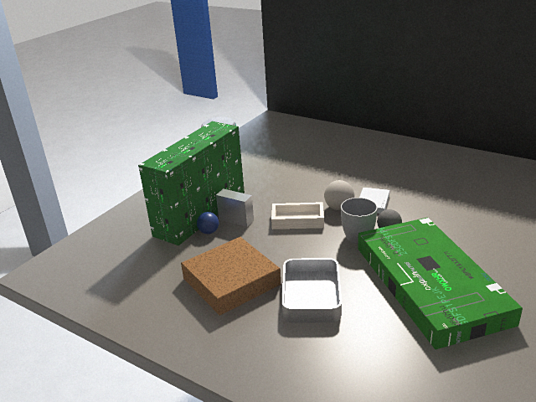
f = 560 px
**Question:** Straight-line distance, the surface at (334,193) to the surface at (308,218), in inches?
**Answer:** 3

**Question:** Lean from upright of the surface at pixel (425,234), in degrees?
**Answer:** 90

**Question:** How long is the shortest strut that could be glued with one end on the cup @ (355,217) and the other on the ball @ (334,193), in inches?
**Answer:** 2

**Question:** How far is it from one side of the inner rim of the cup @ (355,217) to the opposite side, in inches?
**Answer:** 2

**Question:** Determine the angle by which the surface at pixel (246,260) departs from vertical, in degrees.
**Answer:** 90

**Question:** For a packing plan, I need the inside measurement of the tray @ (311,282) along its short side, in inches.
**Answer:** 3

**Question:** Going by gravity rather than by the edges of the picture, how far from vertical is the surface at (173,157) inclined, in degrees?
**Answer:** 90

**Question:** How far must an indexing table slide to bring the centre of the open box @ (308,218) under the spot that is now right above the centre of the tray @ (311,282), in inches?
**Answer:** 8

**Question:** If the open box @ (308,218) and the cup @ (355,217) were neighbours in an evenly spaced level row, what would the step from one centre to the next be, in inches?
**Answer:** 5

